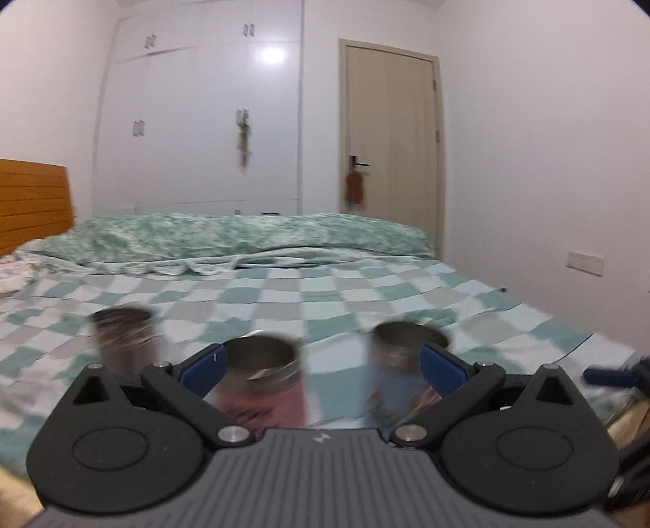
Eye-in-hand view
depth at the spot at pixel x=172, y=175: 7 feet.
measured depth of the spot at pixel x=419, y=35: 7 feet.
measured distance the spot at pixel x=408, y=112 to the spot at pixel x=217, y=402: 8 feet.
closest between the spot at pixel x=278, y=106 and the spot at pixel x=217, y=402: The spot at pixel x=217, y=402.
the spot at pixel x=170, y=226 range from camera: 4 feet.
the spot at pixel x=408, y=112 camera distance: 7 feet.
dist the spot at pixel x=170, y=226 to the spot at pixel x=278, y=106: 5 feet.
